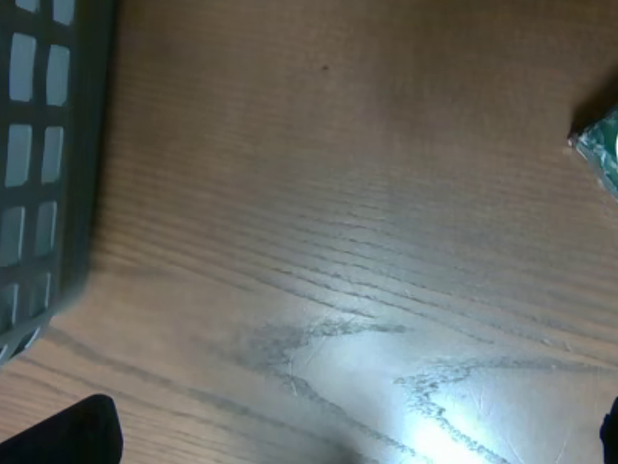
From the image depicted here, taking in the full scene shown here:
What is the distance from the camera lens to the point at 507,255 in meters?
0.250

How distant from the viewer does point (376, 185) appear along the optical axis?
0.865 feet

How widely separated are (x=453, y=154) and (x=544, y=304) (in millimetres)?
91

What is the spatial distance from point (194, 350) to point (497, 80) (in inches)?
8.91

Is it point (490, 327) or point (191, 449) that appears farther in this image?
point (191, 449)

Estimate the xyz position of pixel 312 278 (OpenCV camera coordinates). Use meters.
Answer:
(0.002, 0.026, 0.280)

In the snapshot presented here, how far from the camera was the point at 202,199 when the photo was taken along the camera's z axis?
291 mm

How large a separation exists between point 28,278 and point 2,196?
48mm

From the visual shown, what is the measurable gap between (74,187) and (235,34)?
0.384ft

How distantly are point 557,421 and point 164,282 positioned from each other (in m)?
0.236

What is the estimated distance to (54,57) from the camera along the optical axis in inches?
9.37

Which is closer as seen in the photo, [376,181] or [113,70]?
[376,181]

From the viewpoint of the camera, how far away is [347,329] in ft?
0.914

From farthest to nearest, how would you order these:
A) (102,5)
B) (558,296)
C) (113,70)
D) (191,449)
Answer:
(191,449) > (113,70) > (102,5) > (558,296)

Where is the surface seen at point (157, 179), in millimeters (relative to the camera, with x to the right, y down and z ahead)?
(-85, -30, 297)

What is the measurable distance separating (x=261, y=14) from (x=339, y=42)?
0.146ft

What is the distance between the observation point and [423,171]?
0.256 metres

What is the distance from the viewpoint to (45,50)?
0.756 ft

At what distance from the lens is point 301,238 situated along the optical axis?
0.279 meters

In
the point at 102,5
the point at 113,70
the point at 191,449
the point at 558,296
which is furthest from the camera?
the point at 191,449

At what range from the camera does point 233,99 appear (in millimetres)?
278

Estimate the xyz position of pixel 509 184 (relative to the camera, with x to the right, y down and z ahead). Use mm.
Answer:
(102, -24, 246)

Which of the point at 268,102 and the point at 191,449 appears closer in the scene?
the point at 268,102
